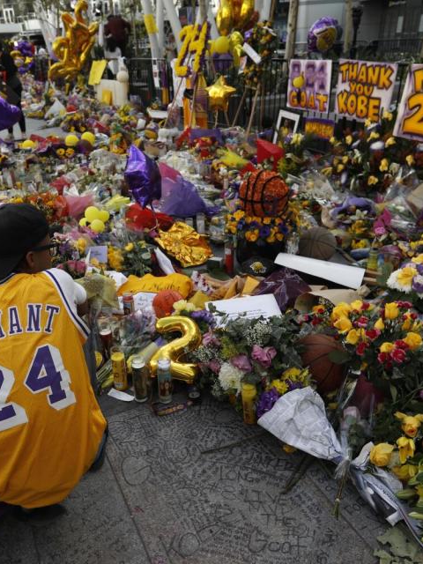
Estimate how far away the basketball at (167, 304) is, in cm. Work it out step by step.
Edge pixels: (153, 298), (183, 298)
Physical size ≈ 21.8 cm
Apparent size = 183 − 153 = 30 px
Focal length ≈ 460 px
Distance from the camera = focal length × physical size / apparent size = 460 × 21.8 / 30 = 334.3 cm
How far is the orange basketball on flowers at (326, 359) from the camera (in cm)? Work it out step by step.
Edge pixels: (323, 333), (323, 394)
Physical size ≈ 34.8 cm
Apparent size = 394 − 333 = 61 px
Distance from the camera = focal length × physical size / apparent size = 460 × 34.8 / 61 = 262.4 cm
